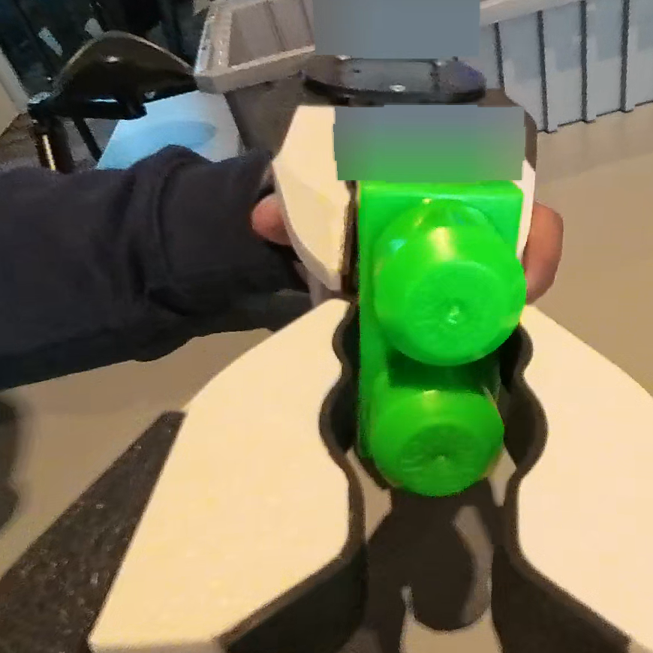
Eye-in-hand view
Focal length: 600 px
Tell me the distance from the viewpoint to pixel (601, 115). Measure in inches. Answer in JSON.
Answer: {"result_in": 17.9}
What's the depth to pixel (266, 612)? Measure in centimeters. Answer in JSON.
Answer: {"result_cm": 6.7}
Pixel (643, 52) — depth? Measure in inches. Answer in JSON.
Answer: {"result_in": 16.7}
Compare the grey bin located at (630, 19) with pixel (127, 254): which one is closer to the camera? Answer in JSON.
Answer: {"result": "pixel (127, 254)"}
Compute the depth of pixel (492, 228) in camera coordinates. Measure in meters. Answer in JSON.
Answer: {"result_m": 0.103}
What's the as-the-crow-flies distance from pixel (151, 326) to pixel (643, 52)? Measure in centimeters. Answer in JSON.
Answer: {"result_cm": 39.6}
